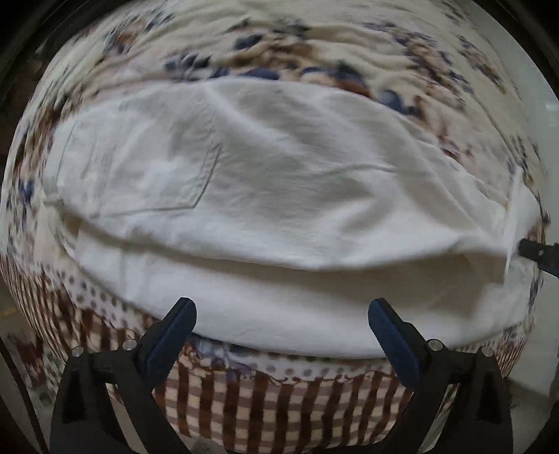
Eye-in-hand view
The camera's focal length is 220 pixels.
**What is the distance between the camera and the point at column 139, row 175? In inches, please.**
It's about 7.7in away.

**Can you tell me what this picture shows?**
A pair of black gripper fingers is above a crumpled white garment lying on fabric with floral and brown checked patterns.

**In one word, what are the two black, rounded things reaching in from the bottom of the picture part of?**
Gripper

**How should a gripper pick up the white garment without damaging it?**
Pinch a fold or edge of the fabric gently and lift it slowly so it doesn't snag or stretch.

